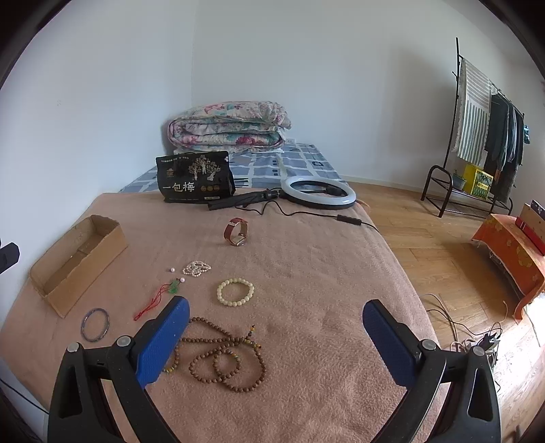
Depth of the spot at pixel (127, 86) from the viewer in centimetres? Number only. 60.1
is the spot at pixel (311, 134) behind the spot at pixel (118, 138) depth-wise Yes
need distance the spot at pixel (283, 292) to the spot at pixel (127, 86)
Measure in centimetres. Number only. 109.8
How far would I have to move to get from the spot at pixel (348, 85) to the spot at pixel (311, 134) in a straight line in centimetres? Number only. 55.4
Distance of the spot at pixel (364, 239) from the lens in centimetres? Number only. 47.4
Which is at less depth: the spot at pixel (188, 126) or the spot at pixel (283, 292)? spot at pixel (283, 292)
